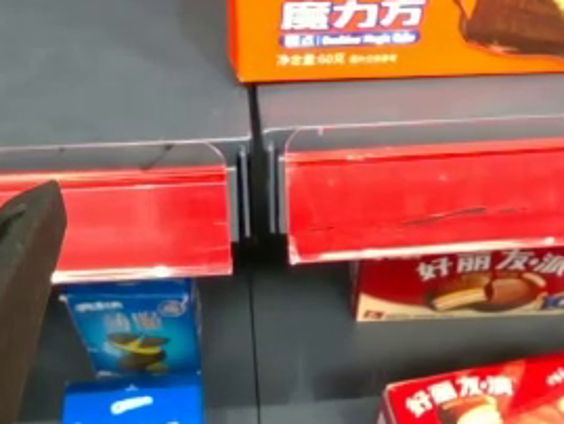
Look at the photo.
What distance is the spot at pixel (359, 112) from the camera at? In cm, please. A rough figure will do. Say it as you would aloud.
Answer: Twenty-four centimetres
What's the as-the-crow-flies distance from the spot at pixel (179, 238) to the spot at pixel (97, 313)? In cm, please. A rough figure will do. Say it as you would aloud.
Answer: Thirty-two centimetres
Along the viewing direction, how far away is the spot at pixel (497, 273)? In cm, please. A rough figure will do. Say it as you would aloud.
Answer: Sixty-one centimetres
